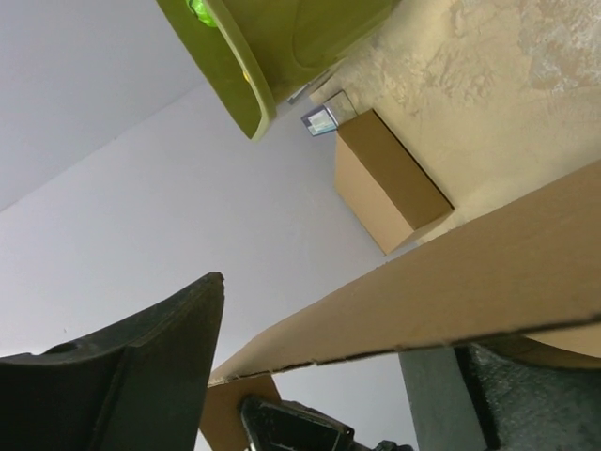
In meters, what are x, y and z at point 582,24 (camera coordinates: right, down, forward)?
(0.161, -0.121, 0.214)

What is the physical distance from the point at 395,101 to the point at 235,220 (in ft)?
1.405

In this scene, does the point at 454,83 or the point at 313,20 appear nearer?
the point at 313,20

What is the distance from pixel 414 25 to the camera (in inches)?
13.54

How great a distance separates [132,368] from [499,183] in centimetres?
39.4

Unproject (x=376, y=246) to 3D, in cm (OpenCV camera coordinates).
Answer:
(14.2, 3.2, 77.4)

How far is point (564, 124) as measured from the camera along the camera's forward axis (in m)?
0.266

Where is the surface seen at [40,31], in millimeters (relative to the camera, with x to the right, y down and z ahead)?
(-353, -264, 483)

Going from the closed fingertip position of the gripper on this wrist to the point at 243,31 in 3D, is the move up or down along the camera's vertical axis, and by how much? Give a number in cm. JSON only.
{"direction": "up", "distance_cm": 15.6}

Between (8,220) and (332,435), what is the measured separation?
0.828 metres

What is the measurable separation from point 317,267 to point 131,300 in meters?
0.388

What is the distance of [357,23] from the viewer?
30.3 centimetres

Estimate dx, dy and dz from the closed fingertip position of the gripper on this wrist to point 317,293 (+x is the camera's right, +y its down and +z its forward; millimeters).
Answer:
(22, 111, 614)

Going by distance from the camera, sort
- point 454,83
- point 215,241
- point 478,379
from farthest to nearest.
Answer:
point 215,241
point 454,83
point 478,379

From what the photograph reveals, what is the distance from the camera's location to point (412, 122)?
460 mm

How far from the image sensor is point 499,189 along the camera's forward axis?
387 millimetres

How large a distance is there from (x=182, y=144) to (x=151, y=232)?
0.648ft

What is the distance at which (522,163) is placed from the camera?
33.0cm

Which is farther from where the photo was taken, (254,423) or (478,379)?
(254,423)

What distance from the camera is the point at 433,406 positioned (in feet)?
0.310

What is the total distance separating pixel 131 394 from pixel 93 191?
0.822 metres

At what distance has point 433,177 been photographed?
1.649 ft

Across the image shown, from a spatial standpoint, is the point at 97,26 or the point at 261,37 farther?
the point at 97,26

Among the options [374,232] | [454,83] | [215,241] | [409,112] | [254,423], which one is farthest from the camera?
[215,241]

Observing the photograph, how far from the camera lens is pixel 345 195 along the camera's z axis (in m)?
0.726

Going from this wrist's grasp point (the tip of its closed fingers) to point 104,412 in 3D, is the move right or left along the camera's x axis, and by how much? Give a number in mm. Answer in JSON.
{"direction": "left", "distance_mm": 33}

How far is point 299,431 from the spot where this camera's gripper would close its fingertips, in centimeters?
15.8
